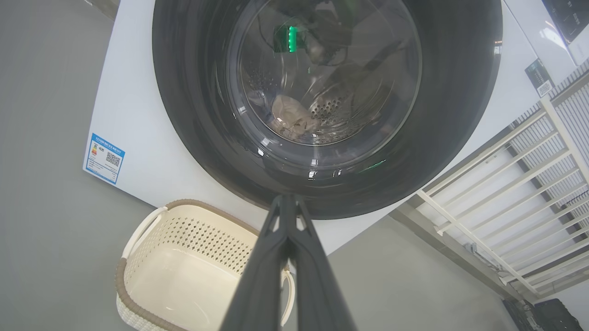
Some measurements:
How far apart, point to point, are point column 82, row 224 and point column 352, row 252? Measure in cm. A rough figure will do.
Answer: 81
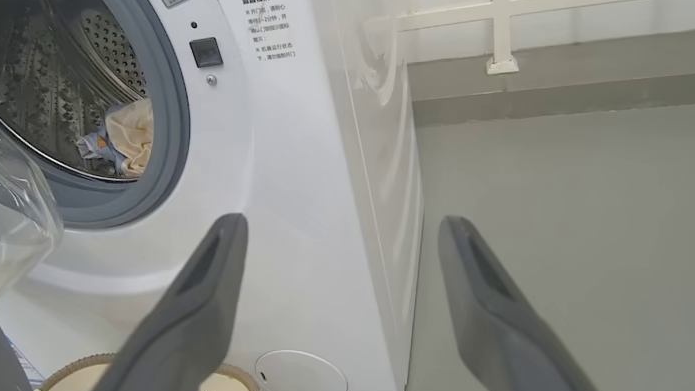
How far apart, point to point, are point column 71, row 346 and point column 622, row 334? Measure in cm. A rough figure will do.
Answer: 66
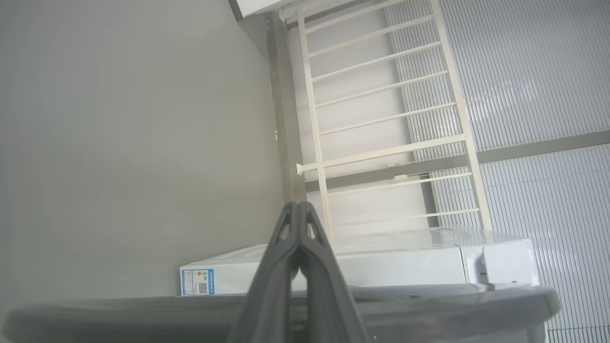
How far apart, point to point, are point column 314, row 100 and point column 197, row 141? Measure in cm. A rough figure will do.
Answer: 74
